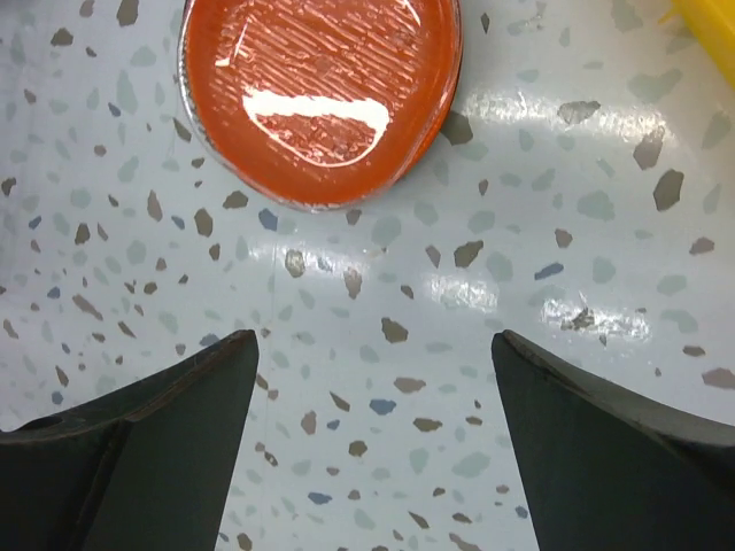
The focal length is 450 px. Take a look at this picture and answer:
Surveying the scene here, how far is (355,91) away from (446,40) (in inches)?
2.00

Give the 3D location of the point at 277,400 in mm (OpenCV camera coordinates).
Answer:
(-73, 86, 332)

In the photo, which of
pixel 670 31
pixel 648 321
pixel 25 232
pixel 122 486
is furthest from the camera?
pixel 25 232

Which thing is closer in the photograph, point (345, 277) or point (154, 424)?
point (154, 424)

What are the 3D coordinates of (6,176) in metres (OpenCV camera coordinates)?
(-0.286, -0.082, 0.344)

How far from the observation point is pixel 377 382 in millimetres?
304

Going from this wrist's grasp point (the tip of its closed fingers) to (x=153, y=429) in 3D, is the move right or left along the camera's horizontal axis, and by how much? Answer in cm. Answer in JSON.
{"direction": "left", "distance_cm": 3.9}

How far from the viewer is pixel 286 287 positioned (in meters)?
0.303

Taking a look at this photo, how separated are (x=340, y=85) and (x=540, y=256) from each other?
14.2cm

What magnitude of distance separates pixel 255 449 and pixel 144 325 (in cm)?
12.9

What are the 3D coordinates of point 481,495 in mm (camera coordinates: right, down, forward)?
(72, 145, 306)

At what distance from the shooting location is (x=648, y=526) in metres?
0.066

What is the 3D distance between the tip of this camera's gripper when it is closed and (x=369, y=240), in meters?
0.135

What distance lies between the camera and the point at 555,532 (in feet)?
0.320

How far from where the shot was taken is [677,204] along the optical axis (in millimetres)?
226

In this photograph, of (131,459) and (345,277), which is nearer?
(131,459)

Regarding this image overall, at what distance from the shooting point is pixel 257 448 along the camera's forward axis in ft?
1.149

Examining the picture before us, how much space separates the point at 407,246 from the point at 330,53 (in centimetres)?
11.3

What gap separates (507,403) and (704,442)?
0.270ft

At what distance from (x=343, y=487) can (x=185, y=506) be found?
26.4 cm

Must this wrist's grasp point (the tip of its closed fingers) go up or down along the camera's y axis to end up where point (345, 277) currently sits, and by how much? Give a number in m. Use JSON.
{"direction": "up", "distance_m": 0.021}

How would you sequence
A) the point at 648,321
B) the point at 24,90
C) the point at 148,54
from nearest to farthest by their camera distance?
the point at 648,321, the point at 148,54, the point at 24,90

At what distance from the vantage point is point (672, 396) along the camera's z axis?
25.3 centimetres

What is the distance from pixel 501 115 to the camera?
237 millimetres

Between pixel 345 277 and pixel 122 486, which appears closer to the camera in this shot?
pixel 122 486

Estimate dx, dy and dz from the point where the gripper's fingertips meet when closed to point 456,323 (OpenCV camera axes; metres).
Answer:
(0.050, 0.007, 0.127)

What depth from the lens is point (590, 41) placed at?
217 mm
